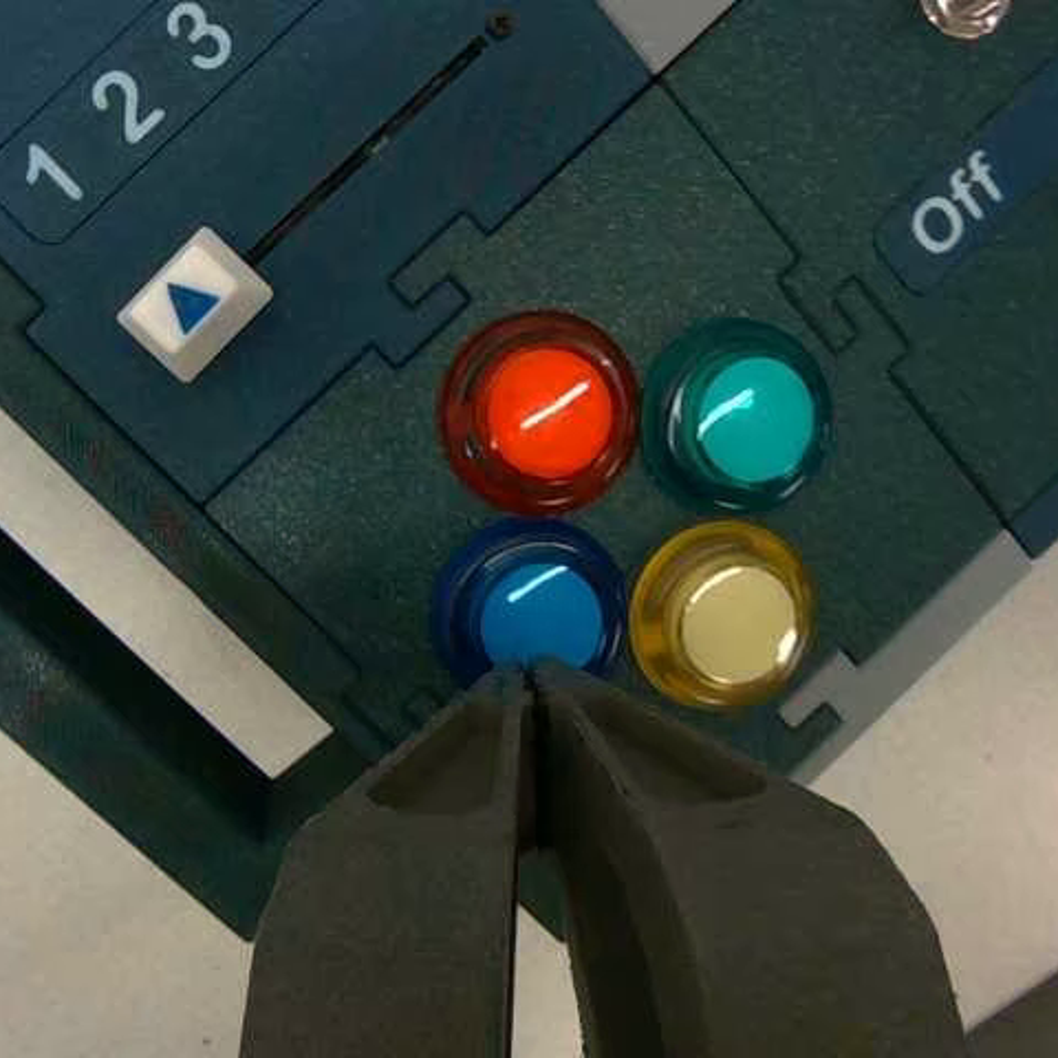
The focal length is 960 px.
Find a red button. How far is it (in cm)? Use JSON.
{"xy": [538, 408], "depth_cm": 14.8}
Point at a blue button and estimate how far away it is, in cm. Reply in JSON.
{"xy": [538, 607], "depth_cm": 15.3}
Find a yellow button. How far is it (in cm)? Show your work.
Pixel: (724, 616)
Opposite edges: (720, 521), (720, 708)
Apparent size = 708 - 521 = 187 px
Real size ≈ 3.2 cm
Distance from the camera = focal length × real size / apparent size = 960 × 3.2 / 187 = 16.4 cm
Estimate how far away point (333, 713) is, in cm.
15.9
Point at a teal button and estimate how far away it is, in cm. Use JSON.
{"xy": [737, 413], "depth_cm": 15.2}
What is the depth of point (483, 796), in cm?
9.1
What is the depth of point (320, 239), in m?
0.148
